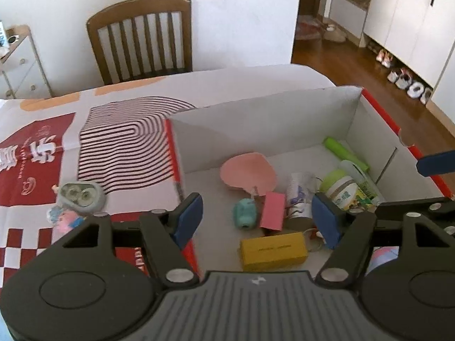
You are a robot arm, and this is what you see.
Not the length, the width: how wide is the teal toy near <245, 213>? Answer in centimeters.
The teal toy near <245, 213>: about 3.0 cm.
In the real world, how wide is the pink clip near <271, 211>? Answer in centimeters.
About 2.6 cm.
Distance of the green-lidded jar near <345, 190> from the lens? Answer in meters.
It's about 0.308 m away.
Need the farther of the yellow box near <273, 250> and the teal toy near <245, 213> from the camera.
The farther one is the teal toy.
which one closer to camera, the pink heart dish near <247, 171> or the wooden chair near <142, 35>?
The pink heart dish is closest.
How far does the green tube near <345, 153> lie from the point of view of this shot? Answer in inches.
Close to 15.4 in.
